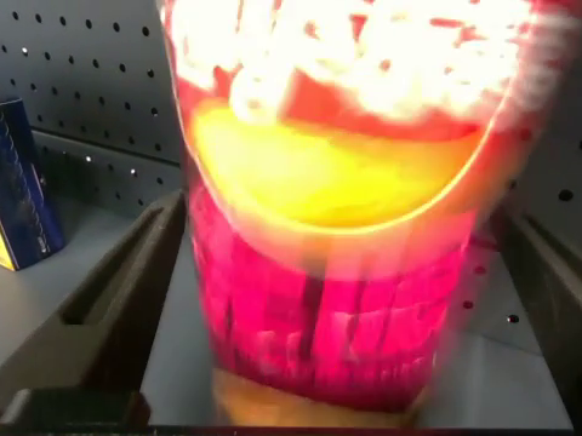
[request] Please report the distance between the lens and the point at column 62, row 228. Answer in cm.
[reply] Its depth is about 28.4 cm.
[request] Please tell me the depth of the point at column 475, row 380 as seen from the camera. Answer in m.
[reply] 0.199 m from the camera.
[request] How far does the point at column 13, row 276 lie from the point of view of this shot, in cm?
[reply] I'd say 26.5 cm.
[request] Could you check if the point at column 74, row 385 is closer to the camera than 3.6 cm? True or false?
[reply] false
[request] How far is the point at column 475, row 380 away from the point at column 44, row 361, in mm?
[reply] I get 199 mm.
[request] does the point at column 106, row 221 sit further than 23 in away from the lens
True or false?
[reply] false
